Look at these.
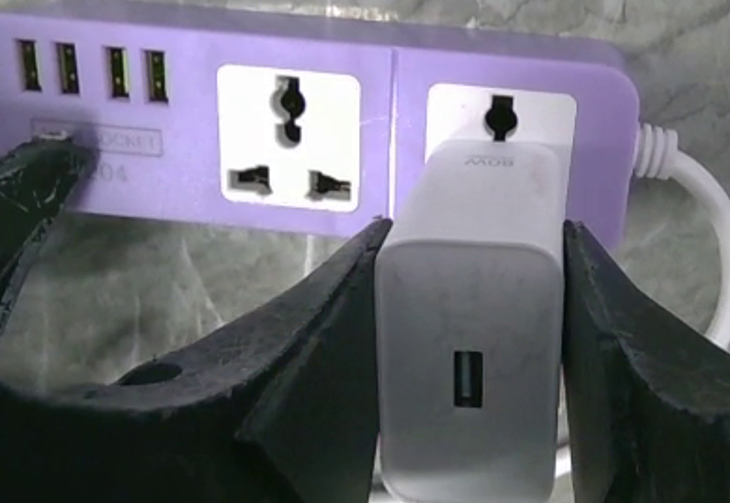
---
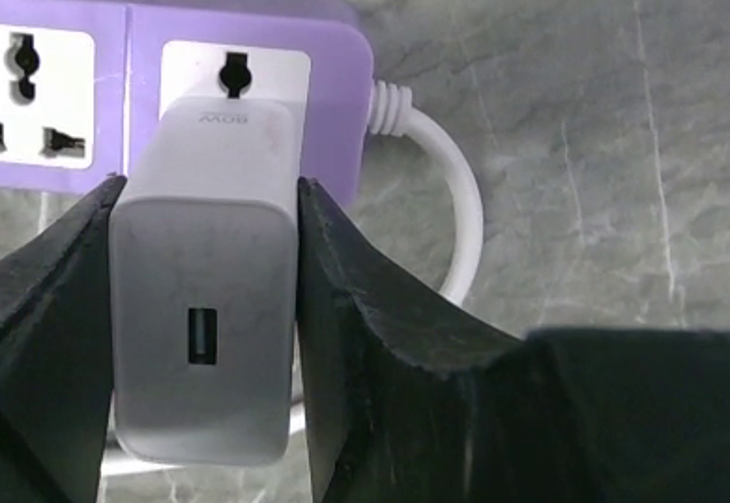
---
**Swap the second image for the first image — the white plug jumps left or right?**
right

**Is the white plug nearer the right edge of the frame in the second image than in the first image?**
no

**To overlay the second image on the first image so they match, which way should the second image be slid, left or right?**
right

